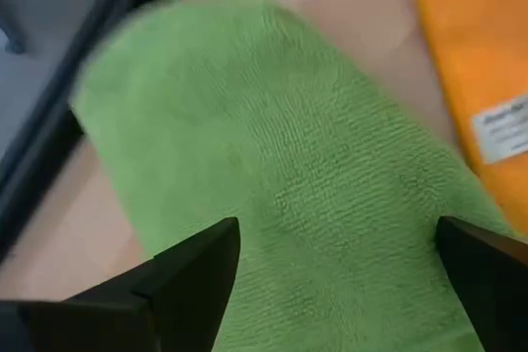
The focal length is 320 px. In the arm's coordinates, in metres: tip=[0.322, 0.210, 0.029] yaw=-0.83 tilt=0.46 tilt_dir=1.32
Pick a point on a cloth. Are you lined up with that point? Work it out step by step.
Cloth: pixel (315, 169)
Going straight down, the gripper lands at: (342, 232)
Error right in the picture ~ -0.010 m
Error up in the picture ~ 0.024 m
Picture right, in the arm's axes = (cos(yaw), sin(yaw)) = (cos(-0.83), sin(-0.83)) = (0.675, -0.738)
Picture up, in the arm's axes = (-sin(yaw), cos(yaw)) = (0.738, 0.675)
Move = error right * picture right + error up * picture up = -0.010 * (0.675, -0.738) + 0.024 * (0.738, 0.675) = (0.011, 0.024) m
Target = tip + move = (0.322, 0.210) + (0.011, 0.024) = (0.333, 0.234) m
Length of the move = sqrt(0.011**2 + 0.024**2) = 0.026 m
Lined up (within 0.02 m)? 0.026 >= 0.02, so no
